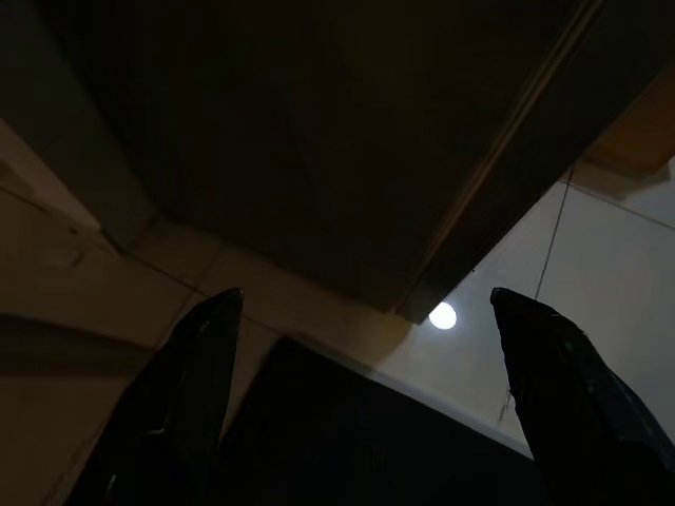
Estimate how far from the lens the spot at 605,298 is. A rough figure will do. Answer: Around 0.85 metres.
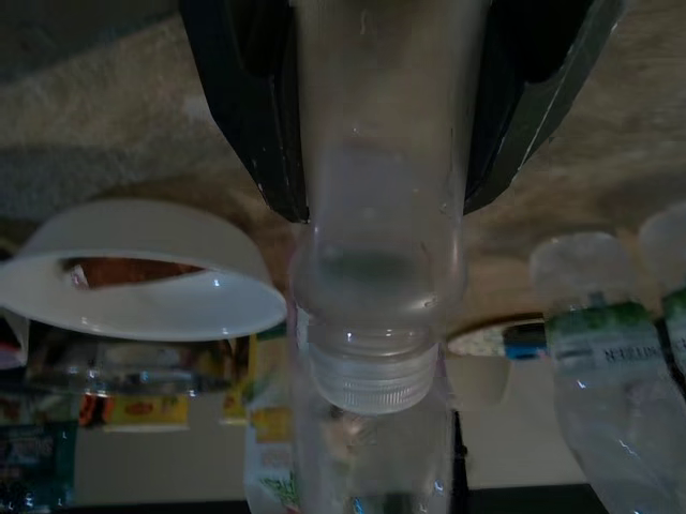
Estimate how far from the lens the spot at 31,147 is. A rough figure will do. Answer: Around 0.18 metres.
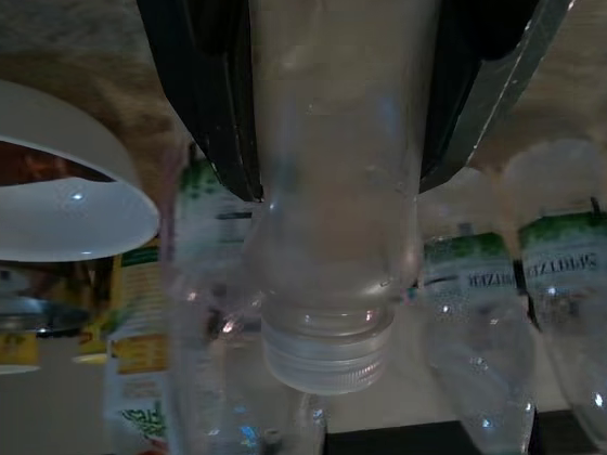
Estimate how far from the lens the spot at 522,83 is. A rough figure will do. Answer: Around 0.07 metres.
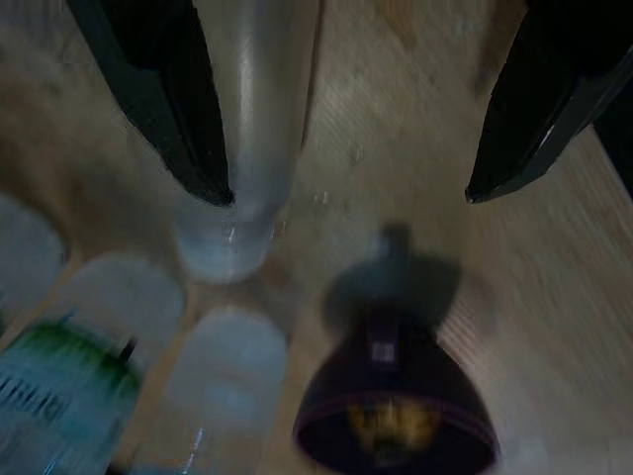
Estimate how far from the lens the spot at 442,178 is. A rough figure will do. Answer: Around 0.18 metres.
